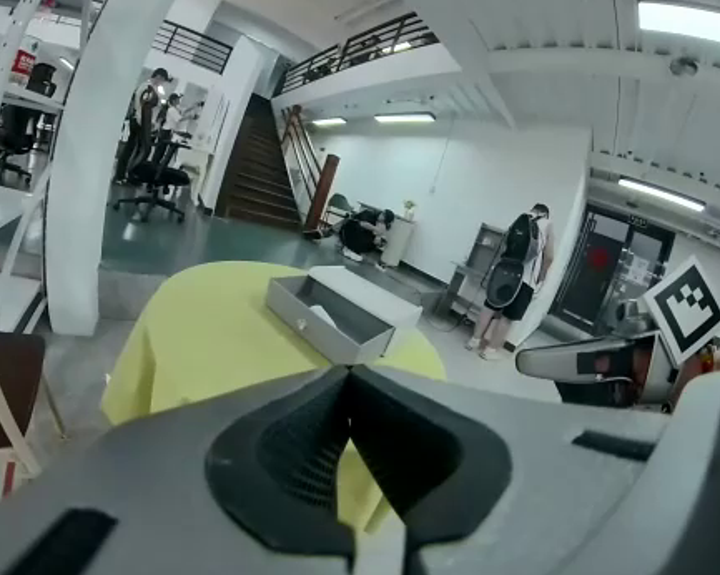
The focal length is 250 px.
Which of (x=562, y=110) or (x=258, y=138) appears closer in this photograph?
(x=562, y=110)

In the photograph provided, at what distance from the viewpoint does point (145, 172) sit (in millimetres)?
1555

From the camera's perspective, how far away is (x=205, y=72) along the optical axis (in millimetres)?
4022

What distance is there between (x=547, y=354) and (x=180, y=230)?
96.64 inches

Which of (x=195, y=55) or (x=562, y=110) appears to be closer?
(x=562, y=110)

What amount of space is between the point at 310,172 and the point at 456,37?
295.2 cm

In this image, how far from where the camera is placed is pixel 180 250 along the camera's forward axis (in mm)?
1527

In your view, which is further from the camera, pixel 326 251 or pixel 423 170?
pixel 423 170

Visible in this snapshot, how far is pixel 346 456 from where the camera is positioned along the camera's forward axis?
276 millimetres

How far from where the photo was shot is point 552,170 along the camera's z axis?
2433 millimetres

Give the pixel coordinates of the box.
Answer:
(338, 318)

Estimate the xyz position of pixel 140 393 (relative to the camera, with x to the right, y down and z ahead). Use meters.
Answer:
(-0.346, 0.186, 0.319)

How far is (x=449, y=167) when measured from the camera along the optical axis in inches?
132.83

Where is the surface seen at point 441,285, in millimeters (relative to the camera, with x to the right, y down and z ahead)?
(1161, -19, 3536)

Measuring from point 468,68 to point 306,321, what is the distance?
2.792 m

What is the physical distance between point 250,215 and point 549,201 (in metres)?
3.833

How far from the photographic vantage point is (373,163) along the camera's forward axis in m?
4.394

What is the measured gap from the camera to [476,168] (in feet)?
10.173
